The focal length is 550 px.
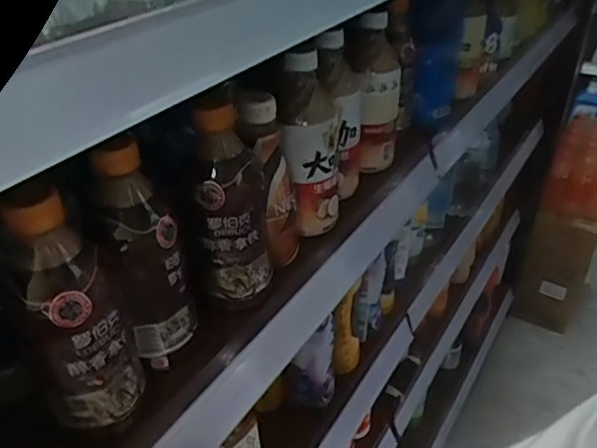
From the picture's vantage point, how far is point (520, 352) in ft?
5.715

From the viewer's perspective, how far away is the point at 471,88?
81.0cm

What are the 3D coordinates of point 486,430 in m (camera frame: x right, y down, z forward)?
(0.531, 0.585, 1.543)

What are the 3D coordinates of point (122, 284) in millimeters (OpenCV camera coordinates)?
(-119, 41, 367)

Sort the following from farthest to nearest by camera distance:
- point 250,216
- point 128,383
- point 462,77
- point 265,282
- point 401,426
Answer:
point 401,426 > point 462,77 > point 265,282 > point 250,216 > point 128,383

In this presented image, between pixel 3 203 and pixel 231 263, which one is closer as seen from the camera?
pixel 3 203

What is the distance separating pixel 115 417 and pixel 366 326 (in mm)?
501

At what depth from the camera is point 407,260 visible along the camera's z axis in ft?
2.981

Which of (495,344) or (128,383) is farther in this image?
(495,344)

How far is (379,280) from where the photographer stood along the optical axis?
772 mm

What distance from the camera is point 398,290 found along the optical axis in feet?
2.875

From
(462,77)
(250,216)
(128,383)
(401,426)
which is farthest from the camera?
(401,426)

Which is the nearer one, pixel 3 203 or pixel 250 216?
pixel 3 203

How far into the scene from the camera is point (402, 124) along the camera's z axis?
695mm

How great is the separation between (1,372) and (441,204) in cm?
84.3

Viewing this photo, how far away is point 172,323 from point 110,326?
0.071 m

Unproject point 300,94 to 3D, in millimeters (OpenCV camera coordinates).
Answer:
(2, -117, 492)

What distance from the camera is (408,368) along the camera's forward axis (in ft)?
3.690

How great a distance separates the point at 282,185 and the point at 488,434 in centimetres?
133.5

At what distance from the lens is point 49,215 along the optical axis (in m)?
0.293

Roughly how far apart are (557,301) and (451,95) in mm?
1240

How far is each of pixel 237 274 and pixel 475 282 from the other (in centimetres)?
107.6

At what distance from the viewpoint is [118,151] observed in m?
0.334
